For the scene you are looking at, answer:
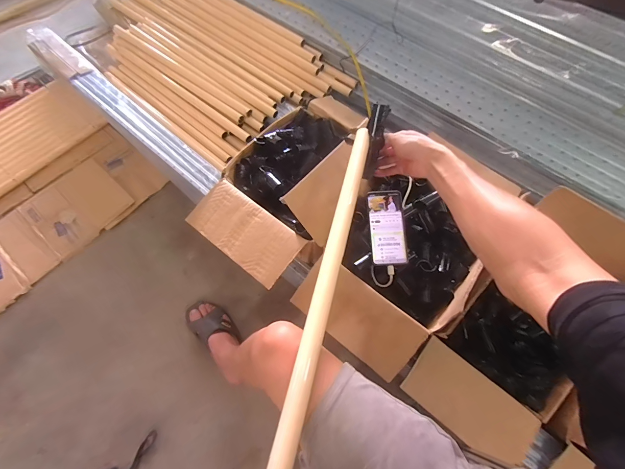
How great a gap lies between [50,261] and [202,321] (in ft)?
1.721

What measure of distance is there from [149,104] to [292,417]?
3.478ft

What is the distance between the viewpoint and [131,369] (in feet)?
2.480

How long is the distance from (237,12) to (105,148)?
657mm

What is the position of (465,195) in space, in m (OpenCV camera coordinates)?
(0.211, -0.054, 0.434)

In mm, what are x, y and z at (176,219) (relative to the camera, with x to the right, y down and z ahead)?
(-436, -47, 1011)

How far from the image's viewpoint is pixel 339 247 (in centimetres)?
46.1

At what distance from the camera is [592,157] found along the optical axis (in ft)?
2.799

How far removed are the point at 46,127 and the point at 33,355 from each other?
0.798m

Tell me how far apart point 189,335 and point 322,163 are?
0.585 m

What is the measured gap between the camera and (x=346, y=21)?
1056mm

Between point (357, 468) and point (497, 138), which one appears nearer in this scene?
point (357, 468)

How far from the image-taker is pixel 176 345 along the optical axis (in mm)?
826

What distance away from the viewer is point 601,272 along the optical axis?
12.03 inches

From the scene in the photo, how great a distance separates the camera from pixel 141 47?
3.478ft

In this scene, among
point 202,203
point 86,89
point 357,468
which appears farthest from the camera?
point 86,89

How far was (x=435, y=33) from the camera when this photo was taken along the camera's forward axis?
36.47 inches

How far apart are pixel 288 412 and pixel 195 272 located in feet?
2.138

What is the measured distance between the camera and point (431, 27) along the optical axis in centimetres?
91.8

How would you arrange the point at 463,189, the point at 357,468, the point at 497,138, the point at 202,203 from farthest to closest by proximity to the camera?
the point at 497,138
the point at 202,203
the point at 463,189
the point at 357,468

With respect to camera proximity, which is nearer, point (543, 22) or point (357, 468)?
point (357, 468)

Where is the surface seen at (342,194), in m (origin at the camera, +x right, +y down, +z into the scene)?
(0.048, -0.064, 0.499)
